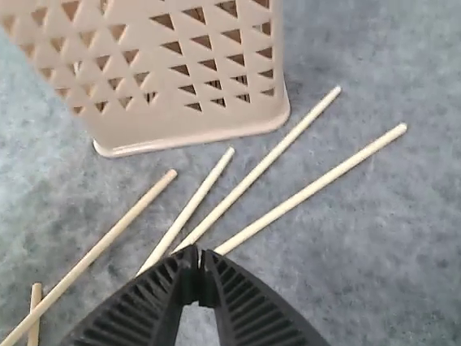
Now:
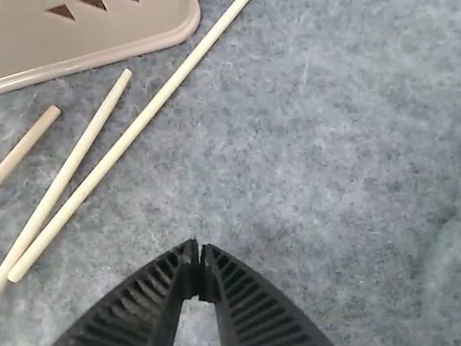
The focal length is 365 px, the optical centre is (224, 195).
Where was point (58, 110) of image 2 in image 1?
[176, 173]
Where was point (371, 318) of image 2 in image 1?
out of view
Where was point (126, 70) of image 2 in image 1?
[230, 148]
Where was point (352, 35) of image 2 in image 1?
[411, 138]
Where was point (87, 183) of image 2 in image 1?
[196, 232]
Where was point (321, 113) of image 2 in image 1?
[384, 198]
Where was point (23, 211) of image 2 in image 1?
[143, 247]
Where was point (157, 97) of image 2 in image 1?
[253, 172]
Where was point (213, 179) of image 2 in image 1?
[292, 240]
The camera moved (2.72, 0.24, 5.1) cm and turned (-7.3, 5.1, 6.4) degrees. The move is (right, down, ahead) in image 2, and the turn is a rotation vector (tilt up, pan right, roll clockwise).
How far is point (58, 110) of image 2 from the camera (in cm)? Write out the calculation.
Match in image 1: (176, 173)
Lens distortion: small
Without the rotation = (176, 173) rotated by (7.3, -5.1, -6.4) degrees = (137, 133)
Parallax in x = 137 - 58 = 79 px
Pixels from centre = 137 - 224 = -87 px
Depth = (focal length * move right - pixels from centre * move ahead) / parallax = (365 * 2.72 - (-87) * 5.1) / 79 = (992.8 - (-443.7)) / 79 = 1436.5 / 79 = 18.2 cm
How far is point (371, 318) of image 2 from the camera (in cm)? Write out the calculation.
Match in image 1: out of view, so can't triangulate
Depth: about 13.8 cm
